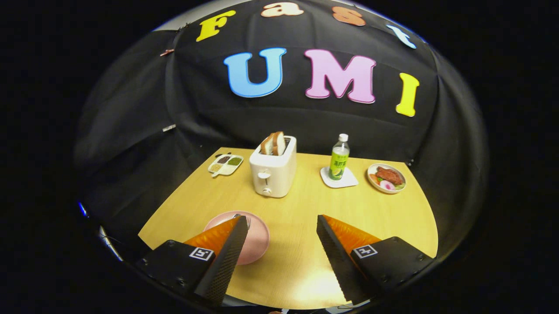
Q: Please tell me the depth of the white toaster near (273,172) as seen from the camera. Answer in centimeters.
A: Maybe 43.2 centimeters.
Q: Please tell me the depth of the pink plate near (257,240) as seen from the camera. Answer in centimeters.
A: Maybe 34.0 centimeters.
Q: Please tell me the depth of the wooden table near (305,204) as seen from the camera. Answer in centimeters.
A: Maybe 46.3 centimeters.
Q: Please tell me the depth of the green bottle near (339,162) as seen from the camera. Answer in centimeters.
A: Maybe 48.4 centimeters.
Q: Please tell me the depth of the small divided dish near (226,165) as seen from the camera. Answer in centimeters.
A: Maybe 70.3 centimeters.
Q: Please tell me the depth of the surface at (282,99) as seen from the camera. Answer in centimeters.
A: Maybe 66.7 centimeters.
